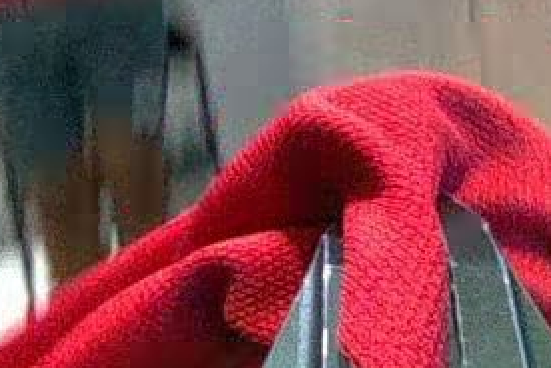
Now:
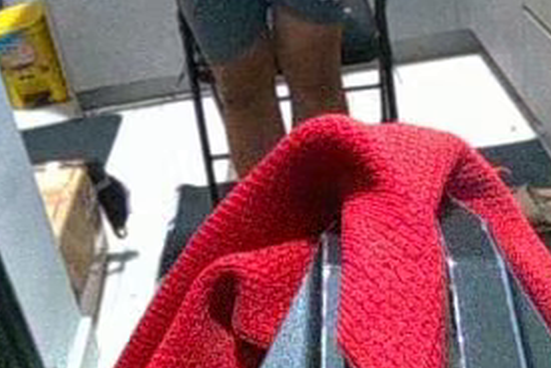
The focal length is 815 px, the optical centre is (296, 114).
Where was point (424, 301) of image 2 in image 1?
on the gripper
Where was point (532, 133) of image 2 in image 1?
hidden
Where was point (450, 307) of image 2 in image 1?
on the gripper
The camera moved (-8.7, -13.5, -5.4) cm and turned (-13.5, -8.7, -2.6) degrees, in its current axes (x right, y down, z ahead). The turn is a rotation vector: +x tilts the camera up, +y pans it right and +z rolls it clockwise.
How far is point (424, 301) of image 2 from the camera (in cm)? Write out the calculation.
Match in image 1: it moves with the camera, so can't triangulate
Estimated depth ~ 7.9 cm
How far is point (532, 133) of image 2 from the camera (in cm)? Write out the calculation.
Match in image 1: hidden, so can't triangulate
Estimated depth ~ 182.1 cm
